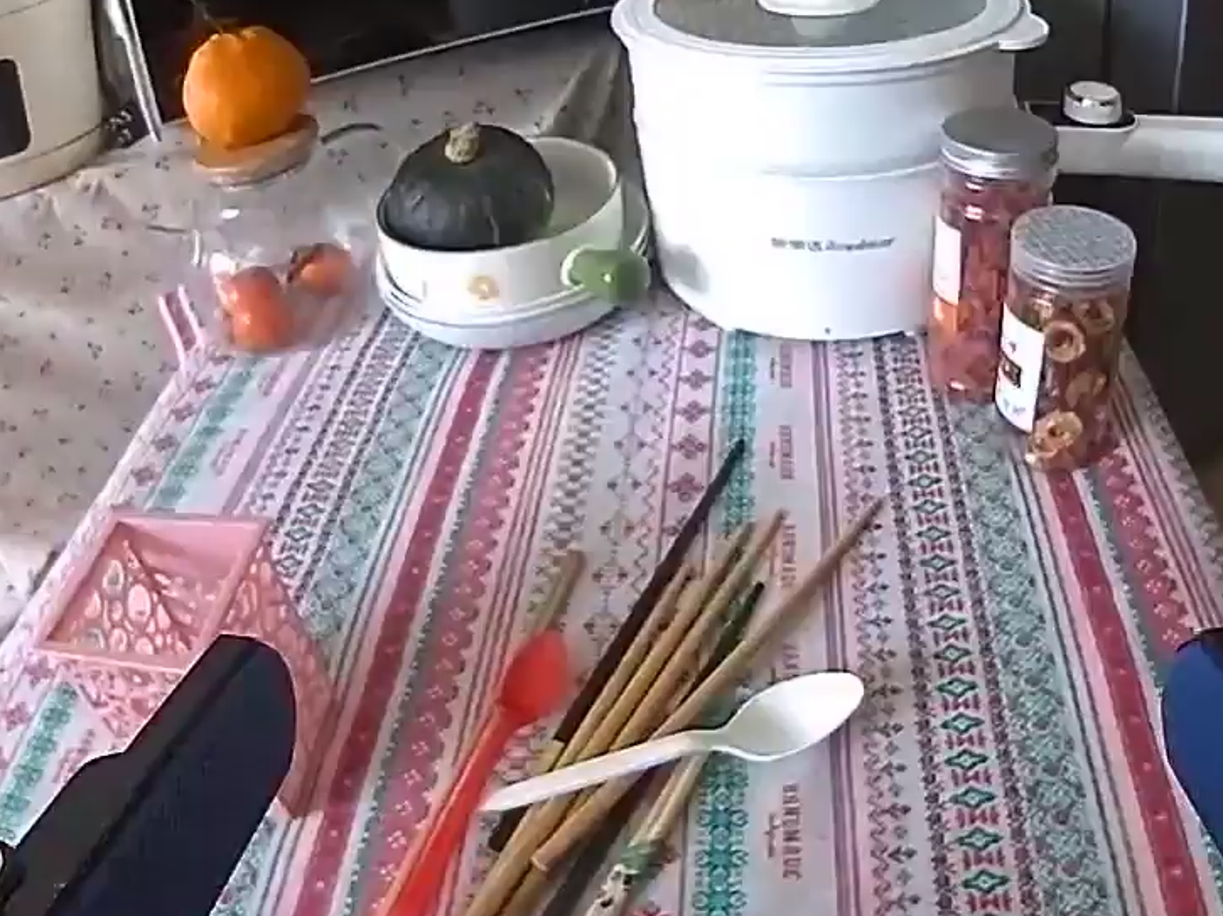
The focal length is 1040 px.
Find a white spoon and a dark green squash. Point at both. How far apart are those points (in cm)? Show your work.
White spoon: pixel (780, 721), depth ≈ 37.4 cm
Dark green squash: pixel (471, 188), depth ≈ 57.1 cm
Gap across the image ≈ 28.3 cm
Depth gap = 57.1 − 37.4 = 19.7 cm
Straight-line distance = √(gap across the image² + depth gap²) = √(28.3² + 19.7²) = 34.5 cm
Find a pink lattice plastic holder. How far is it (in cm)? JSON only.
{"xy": [161, 584], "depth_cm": 36.9}
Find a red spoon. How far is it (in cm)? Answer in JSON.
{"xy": [537, 684], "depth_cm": 39.4}
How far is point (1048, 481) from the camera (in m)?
0.49
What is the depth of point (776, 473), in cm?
50.5
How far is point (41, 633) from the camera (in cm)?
29.8
